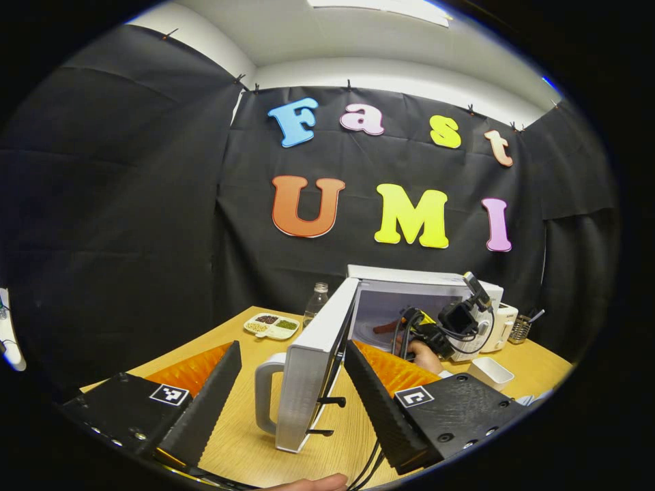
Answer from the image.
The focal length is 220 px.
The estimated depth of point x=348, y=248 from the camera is 864 mm.
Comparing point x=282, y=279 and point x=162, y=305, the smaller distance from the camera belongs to point x=162, y=305.
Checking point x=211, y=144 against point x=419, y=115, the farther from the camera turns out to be point x=419, y=115.
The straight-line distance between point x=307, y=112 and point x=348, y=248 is 784 mm.
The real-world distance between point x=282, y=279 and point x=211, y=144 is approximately 728 mm.
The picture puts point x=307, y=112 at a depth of 901 mm.
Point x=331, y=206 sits 876 mm from the camera.
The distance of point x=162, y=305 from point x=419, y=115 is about 1520 mm.
